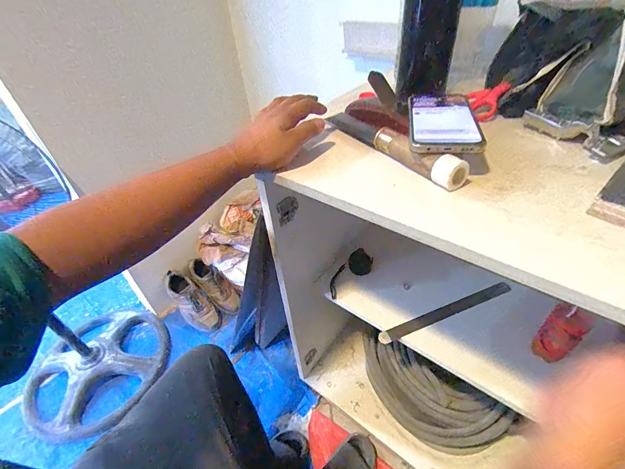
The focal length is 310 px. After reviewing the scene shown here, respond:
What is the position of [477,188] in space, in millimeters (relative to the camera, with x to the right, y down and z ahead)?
(186, -53, 355)

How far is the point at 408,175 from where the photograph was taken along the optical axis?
37.9 centimetres

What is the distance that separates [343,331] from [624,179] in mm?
893

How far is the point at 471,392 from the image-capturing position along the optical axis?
0.768 m

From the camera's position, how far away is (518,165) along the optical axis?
383 millimetres

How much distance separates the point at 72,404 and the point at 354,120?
128.9cm

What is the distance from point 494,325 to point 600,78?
1.603 feet

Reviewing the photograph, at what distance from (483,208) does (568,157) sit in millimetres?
169

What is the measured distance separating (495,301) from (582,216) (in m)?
0.465

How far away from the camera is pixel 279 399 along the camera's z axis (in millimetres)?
1052

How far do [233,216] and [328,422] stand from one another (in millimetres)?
856

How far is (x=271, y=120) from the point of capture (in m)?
0.404

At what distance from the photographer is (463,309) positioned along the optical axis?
708 mm

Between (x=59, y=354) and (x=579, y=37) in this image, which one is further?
(x=59, y=354)

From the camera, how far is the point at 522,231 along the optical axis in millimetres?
300

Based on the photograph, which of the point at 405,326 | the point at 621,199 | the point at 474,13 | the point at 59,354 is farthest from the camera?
the point at 59,354

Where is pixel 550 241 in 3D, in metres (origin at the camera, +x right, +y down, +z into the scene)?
(0.217, 0.007, 0.286)

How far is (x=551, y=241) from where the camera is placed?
28.7 centimetres

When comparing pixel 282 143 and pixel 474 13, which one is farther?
pixel 474 13

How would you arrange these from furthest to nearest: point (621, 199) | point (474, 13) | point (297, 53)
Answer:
point (297, 53)
point (474, 13)
point (621, 199)

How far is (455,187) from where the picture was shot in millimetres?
351

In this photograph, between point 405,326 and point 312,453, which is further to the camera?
point 312,453

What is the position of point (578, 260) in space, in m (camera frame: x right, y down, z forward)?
(0.225, 0.022, 0.265)
